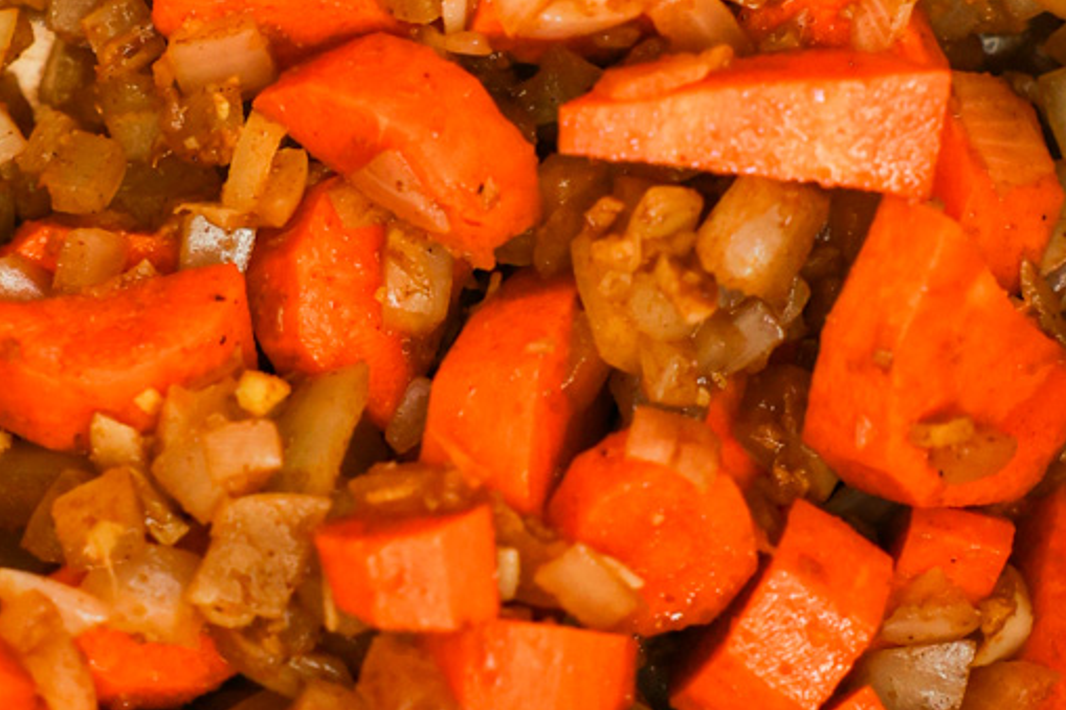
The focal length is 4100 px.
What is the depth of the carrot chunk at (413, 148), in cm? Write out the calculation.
Opposite edges: (306, 58), (527, 228)
True size ≈ 2.7 cm
Size in pixels = sqrt((527 - 306)^2 + (228 - 58)^2) = 279 px
Distance = focal length * true size / size in pixels = 4100 * 2.7 / 279 = 39.7 cm
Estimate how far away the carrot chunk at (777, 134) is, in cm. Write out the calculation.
Opposite edges: (563, 107), (938, 156)
True size ≈ 3.6 cm
Size in pixels = sqrt((938 - 563)^2 + (156 - 107)^2) = 378 px
Distance = focal length * true size / size in pixels = 4100 * 3.6 / 378 = 39.0 cm
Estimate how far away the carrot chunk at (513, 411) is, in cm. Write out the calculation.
Opposite edges: (571, 281), (468, 477)
True size ≈ 2.1 cm
Size in pixels = sqrt((571 - 468)^2 + (477 - 281)^2) = 221 px
Distance = focal length * true size / size in pixels = 4100 * 2.1 / 221 = 39.0 cm
